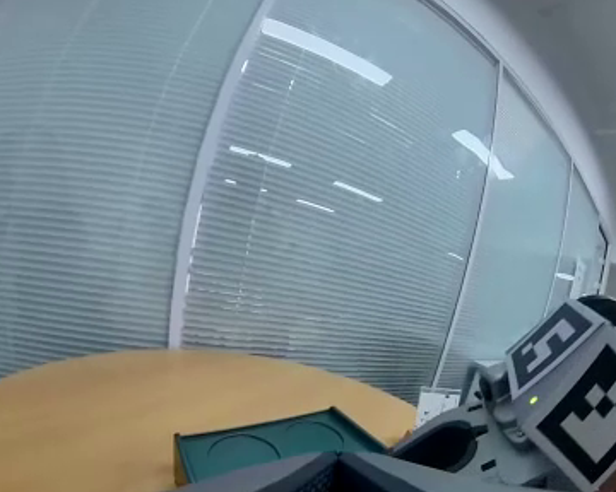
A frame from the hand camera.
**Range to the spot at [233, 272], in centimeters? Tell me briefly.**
It's 74 centimetres away.

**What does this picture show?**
A wide-angle view shows a wooden table with a green tray-like object on it, a gripper device with black-and-white square markers at the right, and glass partitions with horizontal stripes behind.

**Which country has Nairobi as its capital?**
Nairobi is the capital of Kenya.

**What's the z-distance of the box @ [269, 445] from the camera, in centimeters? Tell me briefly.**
It's roughly 25 centimetres from the lens.

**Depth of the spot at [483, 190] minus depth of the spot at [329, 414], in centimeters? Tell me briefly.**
The spot at [483, 190] is 77 centimetres farther back.

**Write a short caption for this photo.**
A green tray and a marker-covered device at a wooden table beside striped glass partitions.

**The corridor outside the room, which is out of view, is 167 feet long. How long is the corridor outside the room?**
167 feet

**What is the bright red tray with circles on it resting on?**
The tray with circles is dark green, not red, and it's on the wooden table.

